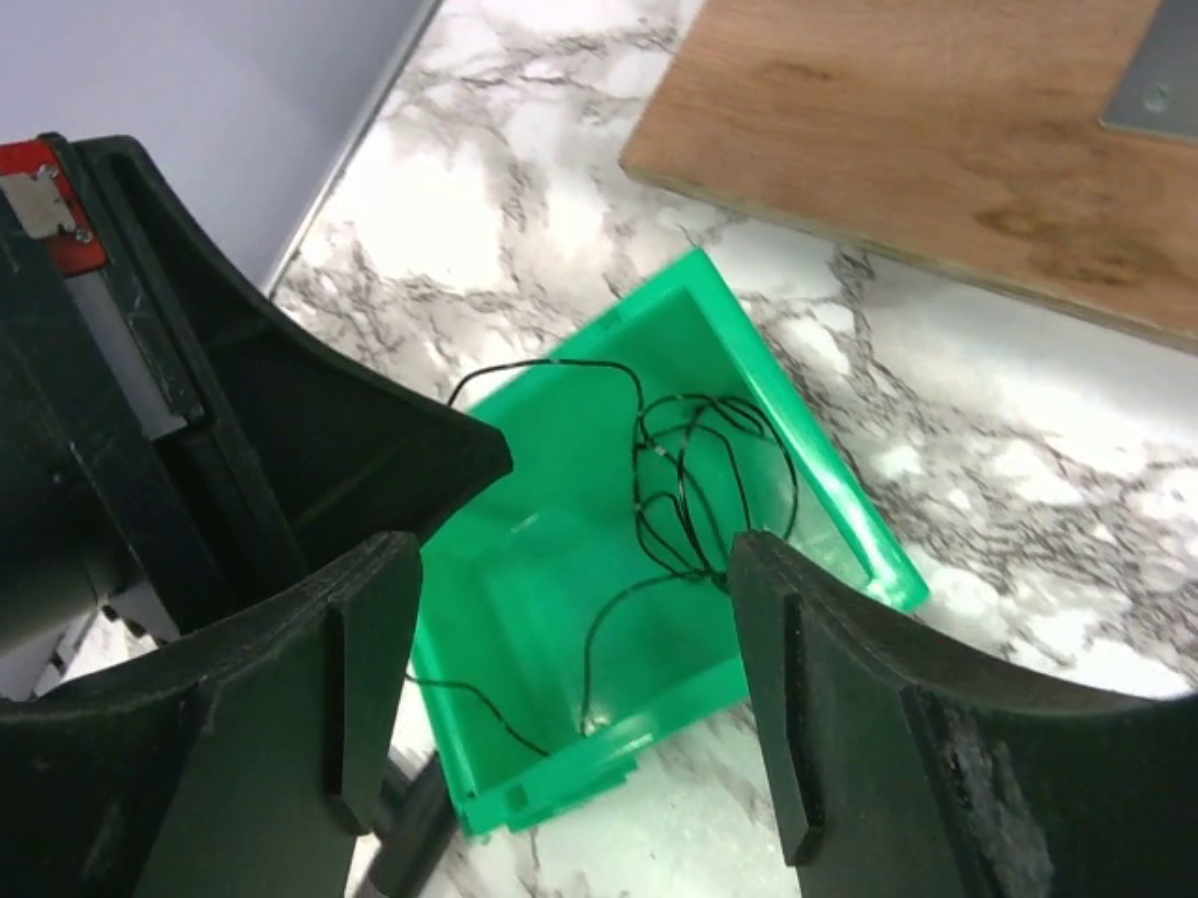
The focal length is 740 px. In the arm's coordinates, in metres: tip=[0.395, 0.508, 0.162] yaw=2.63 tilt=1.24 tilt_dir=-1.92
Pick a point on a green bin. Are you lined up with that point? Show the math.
Green bin: pixel (545, 620)
Spot straight below the gripper: (749, 615)
Offset right in the image ≈ -0.083 m
Offset up in the image ≈ 0.004 m
Image right, in the arm's axes = (cos(yaw), sin(yaw)) = (cos(2.63), sin(2.63)) = (-0.872, 0.490)
Image up, in the arm's axes = (-sin(yaw), cos(yaw)) = (-0.490, -0.872)
Move = offset right × image right + offset up × image up = -0.083 × (-0.872, 0.490) + 0.004 × (-0.490, -0.872) = (0.070, -0.044) m
Target = tip + move = (0.395, 0.508) + (0.070, -0.044) = (0.465, 0.464) m
Length of the move = √(0.070² + (-0.044)²) = 0.083 m
Lined up (within 0.02 m)? 0.083 ≥ 0.02, so no
